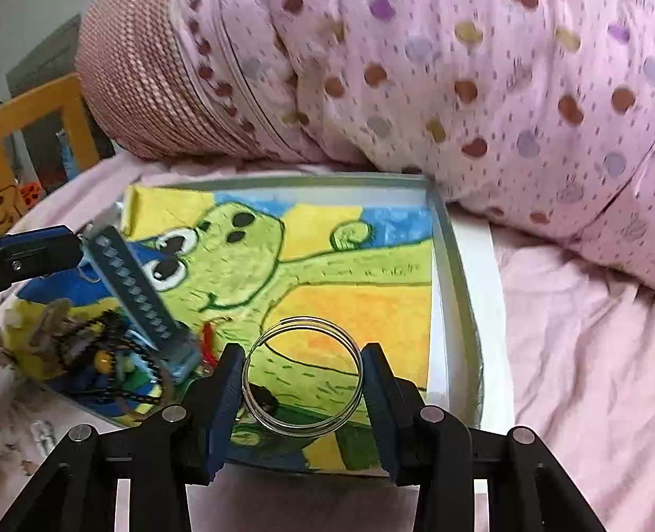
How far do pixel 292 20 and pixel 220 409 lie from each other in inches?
10.72

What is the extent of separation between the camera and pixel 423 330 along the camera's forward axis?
20.3 cm

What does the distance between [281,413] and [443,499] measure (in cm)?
13.3

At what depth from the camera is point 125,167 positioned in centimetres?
46.3

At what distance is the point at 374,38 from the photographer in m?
0.192

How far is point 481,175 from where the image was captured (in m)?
0.225

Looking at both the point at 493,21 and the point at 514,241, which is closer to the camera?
the point at 493,21

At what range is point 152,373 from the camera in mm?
162

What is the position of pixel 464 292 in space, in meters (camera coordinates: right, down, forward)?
(0.084, 0.016, 0.184)

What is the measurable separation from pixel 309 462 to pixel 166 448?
10.4cm

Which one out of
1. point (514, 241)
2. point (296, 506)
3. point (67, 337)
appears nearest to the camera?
point (296, 506)

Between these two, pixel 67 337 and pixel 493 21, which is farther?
pixel 67 337

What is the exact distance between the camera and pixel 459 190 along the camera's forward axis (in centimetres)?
25.3

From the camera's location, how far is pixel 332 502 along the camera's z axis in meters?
0.129

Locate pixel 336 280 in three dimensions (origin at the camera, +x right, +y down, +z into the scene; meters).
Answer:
(0.007, 0.011, 0.242)

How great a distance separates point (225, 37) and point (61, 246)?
22.6 cm

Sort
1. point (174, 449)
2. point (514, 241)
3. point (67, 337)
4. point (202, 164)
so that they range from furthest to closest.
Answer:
point (202, 164) > point (514, 241) > point (67, 337) > point (174, 449)

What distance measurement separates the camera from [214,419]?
7.5cm

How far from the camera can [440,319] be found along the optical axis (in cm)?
20.8

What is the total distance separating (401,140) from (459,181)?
58mm

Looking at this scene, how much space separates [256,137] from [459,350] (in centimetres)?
29.1

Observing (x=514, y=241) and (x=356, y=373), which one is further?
(x=514, y=241)

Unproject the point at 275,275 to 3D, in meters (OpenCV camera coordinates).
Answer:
(-0.040, 0.008, 0.251)
